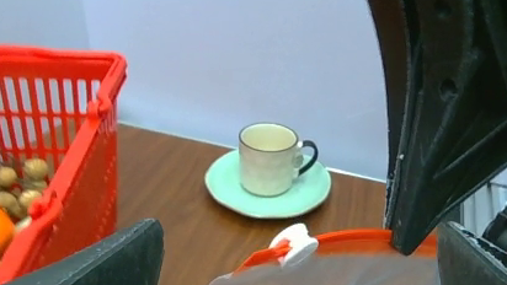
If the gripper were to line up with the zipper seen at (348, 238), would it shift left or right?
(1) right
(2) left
(1) right
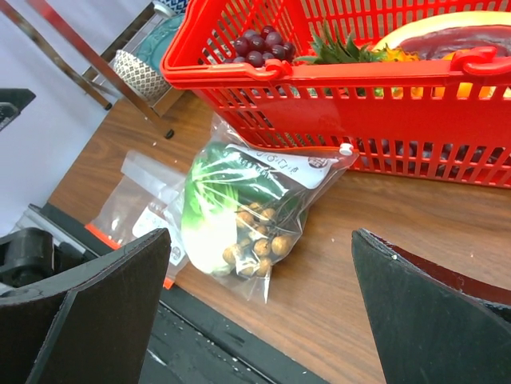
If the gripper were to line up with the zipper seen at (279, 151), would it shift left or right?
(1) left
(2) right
(2) right
